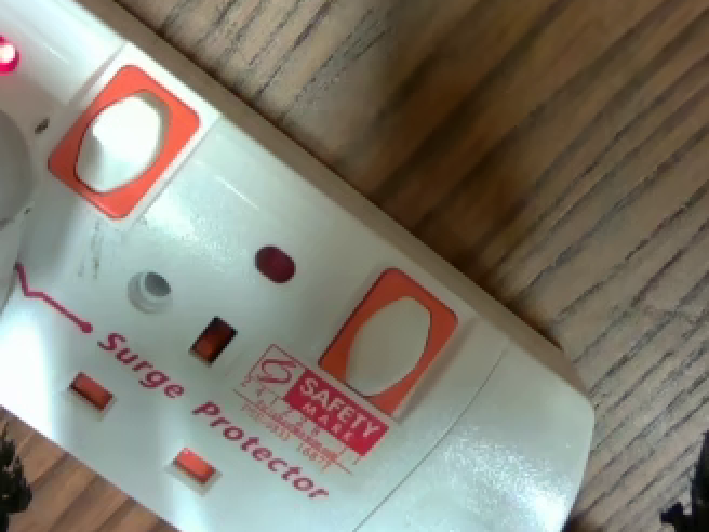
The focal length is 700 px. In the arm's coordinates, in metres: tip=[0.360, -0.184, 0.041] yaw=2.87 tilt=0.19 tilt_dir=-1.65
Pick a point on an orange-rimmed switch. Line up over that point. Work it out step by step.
Orange-rimmed switch: at (398, 327)
Spot straight below the gripper: (361, 377)
Gap right in the picture ≈ 0.006 m
Gap up in the picture ≈ 0.008 m
Picture right, in the arm's axes = (cos(yaw), sin(yaw)) = (cos(2.87), sin(2.87)) = (-0.963, 0.268)
Picture up, in the arm's axes = (-sin(yaw), cos(yaw)) = (-0.268, -0.963)
Move = gap right × picture right + gap up × picture up = 0.006 × (-0.963, 0.268) + 0.008 × (-0.268, -0.963) = (-0.008, -0.006) m
Target = tip + move = (0.360, -0.184) + (-0.008, -0.006) = (0.352, -0.190) m
Length of the move = √((-0.008)² + (-0.006)²) = 0.010 m
Lined up to begin with (within 0.02 m)? 0.010 < 0.02, so yes
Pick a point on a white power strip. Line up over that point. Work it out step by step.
White power strip: at (241, 344)
Spot straight below the gripper: (361, 377)
Gap right in the picture ≈ -0.020 m
Gap up in the picture ≈ 0.005 m
Picture right, in the arm's axes = (cos(yaw), sin(yaw)) = (cos(2.87), sin(2.87)) = (-0.963, 0.268)
Picture up, in the arm's axes = (-sin(yaw), cos(yaw)) = (-0.268, -0.963)
Move = gap right × picture right + gap up × picture up = -0.020 × (-0.963, 0.268) + 0.005 × (-0.268, -0.963) = (0.018, -0.010) m
Target = tip + move = (0.360, -0.184) + (0.018, -0.010) = (0.378, -0.194) m
Length of the move = √(0.018² + (-0.010)²) = 0.021 m
Lined up to begin with (within 0.02 m)? 0.021 ≥ 0.02, so no
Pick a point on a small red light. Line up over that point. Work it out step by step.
Small red light: at (1, 55)
Spot straight below the gripper: (361, 377)
Gap right in the picture ≈ -0.057 m
Gap up in the picture ≈ 0.052 m
Picture right, in the arm's axes = (cos(yaw), sin(yaw)) = (cos(2.87), sin(2.87)) = (-0.963, 0.268)
Picture up, in the arm's axes = (-sin(yaw), cos(yaw)) = (-0.268, -0.963)
Move = gap right × picture right + gap up × picture up = -0.057 × (-0.963, 0.268) + 0.052 × (-0.268, -0.963) = (0.041, -0.065) m
Target = tip + move = (0.360, -0.184) + (0.041, -0.065) = (0.401, -0.249) m
Length of the move = √(0.041² + (-0.065)²) = 0.077 m
Lined up to begin with (within 0.02 m)? 0.077 ≥ 0.02, so no
